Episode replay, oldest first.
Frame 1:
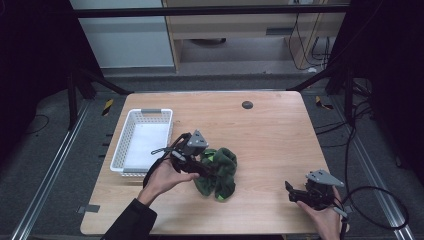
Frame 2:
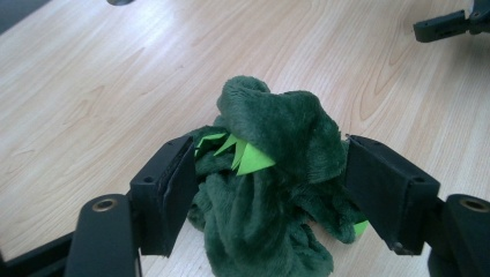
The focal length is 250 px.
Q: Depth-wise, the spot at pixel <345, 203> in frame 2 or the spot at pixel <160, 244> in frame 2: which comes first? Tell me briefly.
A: Closer: the spot at pixel <160, 244> in frame 2
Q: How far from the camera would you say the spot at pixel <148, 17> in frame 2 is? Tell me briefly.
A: The camera is 344 millimeters from the spot at pixel <148, 17> in frame 2.
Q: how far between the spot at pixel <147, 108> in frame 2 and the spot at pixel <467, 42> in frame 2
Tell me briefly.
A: 392 millimeters
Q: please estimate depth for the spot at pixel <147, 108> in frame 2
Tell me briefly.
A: About 280 millimeters from the camera.
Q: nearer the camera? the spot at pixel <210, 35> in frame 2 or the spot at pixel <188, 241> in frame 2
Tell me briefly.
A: The spot at pixel <188, 241> in frame 2 sits closer.
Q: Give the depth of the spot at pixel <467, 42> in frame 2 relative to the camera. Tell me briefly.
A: Somewhere near 305 millimeters.
